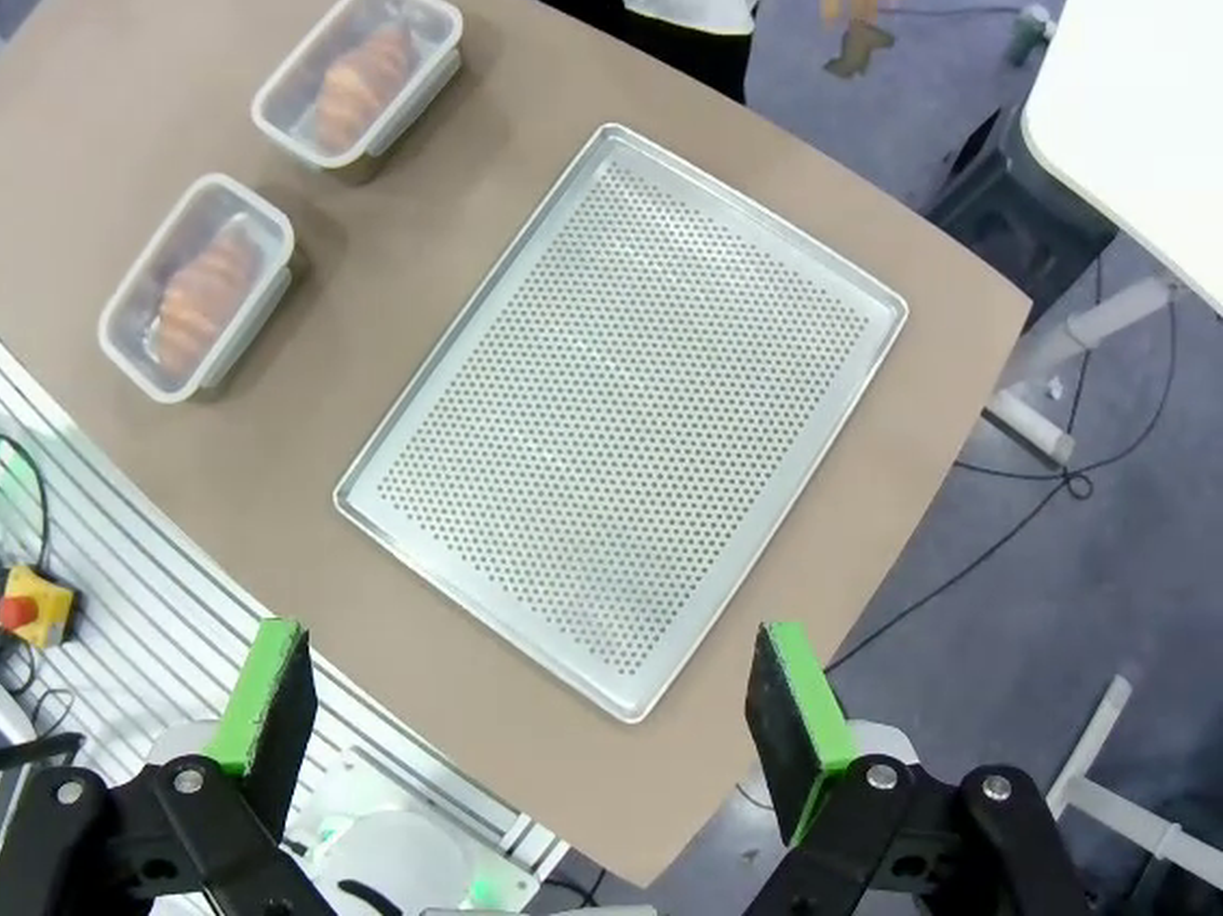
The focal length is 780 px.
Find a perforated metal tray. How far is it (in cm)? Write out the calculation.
Position in the image: (590, 461)
Edges: (480, 619), (766, 210)
Span in pixels = √((766 − 480)² + (619 − 210)²) = 499 px
Actual span ≈ 41.0 cm
Depth = focal length × actual span ÷ span in pixels = 780 × 41.0 ÷ 499 = 64.1 cm
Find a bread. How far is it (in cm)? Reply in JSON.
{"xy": [202, 299], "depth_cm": 65.3}
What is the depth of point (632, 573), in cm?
59.8
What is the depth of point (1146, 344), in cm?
137.7
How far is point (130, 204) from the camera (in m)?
0.721
